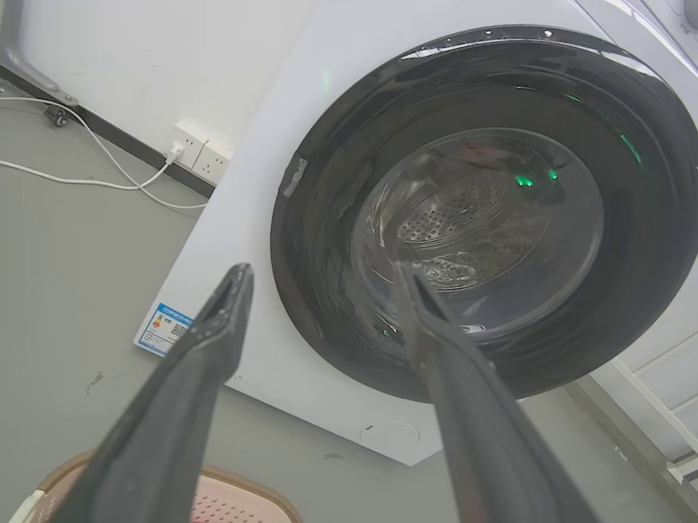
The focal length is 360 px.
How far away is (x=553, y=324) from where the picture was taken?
503mm

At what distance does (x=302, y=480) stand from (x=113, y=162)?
945 mm

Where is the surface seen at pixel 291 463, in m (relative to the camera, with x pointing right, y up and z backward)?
(-0.104, -0.366, -0.645)

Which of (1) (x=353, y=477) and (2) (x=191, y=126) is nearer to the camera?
(1) (x=353, y=477)

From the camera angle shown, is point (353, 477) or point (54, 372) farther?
point (353, 477)

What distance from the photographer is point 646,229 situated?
41.2cm

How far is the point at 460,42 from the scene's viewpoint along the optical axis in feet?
1.056

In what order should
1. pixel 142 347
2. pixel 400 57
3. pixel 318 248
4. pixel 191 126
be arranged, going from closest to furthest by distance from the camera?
pixel 400 57 → pixel 318 248 → pixel 142 347 → pixel 191 126

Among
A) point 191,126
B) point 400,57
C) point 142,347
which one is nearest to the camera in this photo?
point 400,57

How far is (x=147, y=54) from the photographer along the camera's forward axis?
34.87 inches

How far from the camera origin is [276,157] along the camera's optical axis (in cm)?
40.1

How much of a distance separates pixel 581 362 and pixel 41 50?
4.587 ft

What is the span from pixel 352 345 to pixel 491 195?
276 mm

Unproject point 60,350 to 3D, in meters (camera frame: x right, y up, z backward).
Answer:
(-0.463, -0.144, -0.542)

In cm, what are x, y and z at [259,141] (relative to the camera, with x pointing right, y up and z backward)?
(-10.0, 13.5, -39.2)

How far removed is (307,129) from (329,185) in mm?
65

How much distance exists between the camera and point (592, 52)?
1.074ft

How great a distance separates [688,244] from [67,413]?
0.832m

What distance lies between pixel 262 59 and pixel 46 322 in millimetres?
764

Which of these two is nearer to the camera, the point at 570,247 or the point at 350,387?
the point at 570,247

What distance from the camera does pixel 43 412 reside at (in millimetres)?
472

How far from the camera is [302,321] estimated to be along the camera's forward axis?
496mm

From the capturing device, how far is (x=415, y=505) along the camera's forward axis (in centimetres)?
74.1
